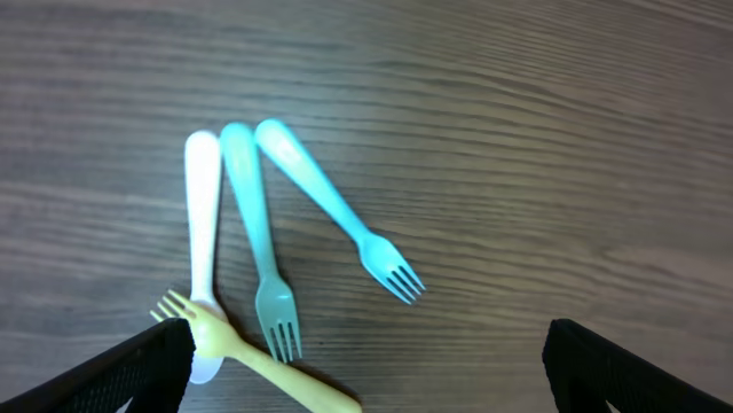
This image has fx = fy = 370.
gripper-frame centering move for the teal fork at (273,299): left by 6.0 cm / down by 8.8 cm
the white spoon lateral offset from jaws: left by 10.3 cm
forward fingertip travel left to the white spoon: 15.5 cm
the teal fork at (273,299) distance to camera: 24.6 cm
